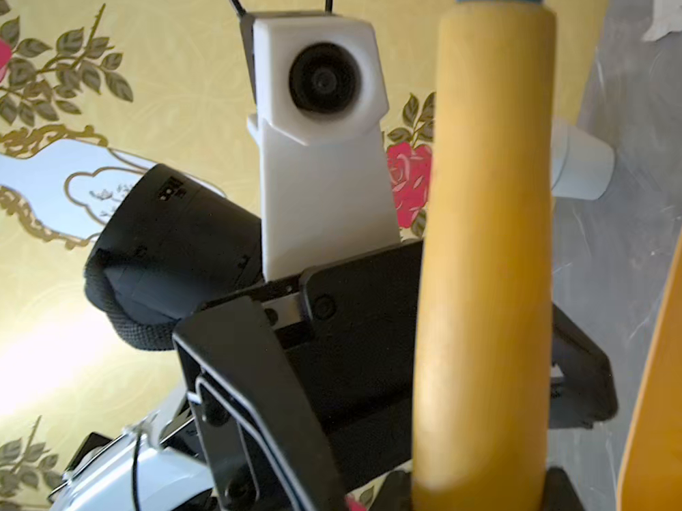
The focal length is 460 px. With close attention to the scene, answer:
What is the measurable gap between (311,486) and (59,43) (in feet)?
2.378

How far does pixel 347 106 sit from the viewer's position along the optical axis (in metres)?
0.153

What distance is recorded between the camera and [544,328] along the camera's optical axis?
0.070 metres

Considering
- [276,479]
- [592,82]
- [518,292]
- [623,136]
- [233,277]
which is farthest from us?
[592,82]

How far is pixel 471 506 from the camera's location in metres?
0.072

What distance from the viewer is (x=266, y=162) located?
156 millimetres

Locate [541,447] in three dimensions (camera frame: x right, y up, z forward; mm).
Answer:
(33, -30, 72)

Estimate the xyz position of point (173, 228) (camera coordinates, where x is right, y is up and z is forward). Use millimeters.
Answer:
(-69, 12, 227)

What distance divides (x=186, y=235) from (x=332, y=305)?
97mm

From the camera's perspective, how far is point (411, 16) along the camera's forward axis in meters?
0.659

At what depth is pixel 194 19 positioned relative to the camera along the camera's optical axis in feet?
2.174

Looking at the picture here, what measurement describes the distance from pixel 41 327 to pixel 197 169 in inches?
11.10

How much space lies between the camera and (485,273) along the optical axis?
69mm

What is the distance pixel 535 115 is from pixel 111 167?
2.350ft

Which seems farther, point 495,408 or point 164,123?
point 164,123

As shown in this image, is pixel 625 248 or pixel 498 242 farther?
pixel 625 248

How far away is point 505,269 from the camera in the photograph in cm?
6.8

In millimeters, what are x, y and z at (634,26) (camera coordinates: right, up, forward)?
(351, 260, 477)

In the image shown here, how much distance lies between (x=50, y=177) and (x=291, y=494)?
709mm

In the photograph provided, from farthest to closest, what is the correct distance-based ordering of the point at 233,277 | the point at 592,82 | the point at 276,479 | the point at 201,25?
1. the point at 201,25
2. the point at 592,82
3. the point at 233,277
4. the point at 276,479

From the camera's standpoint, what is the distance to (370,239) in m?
0.174

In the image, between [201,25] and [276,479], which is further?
[201,25]

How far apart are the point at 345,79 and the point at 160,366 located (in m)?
0.668
